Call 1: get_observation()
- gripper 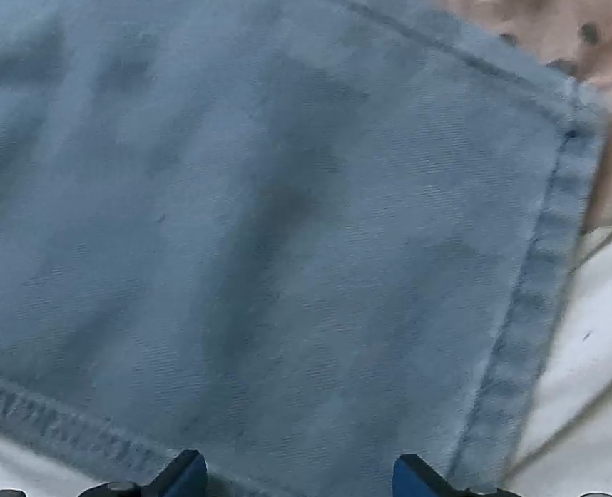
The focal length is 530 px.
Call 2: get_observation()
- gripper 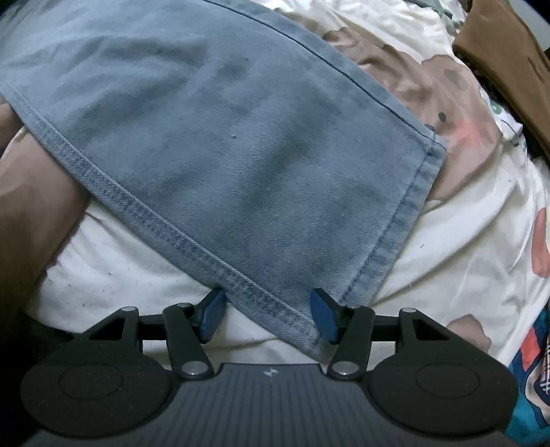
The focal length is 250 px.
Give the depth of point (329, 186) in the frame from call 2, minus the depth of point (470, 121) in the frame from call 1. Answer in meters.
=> -0.024 m
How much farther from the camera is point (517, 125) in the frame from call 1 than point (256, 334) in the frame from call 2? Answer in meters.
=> 0.036 m
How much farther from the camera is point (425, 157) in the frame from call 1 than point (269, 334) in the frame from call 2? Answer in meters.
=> 0.030 m
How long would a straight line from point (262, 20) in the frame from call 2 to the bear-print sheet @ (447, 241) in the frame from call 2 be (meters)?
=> 0.244 m
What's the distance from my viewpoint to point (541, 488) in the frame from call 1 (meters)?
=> 0.157 m
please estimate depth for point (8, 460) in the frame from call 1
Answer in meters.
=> 0.151 m
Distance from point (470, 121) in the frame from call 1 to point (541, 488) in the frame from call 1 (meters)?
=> 0.134 m
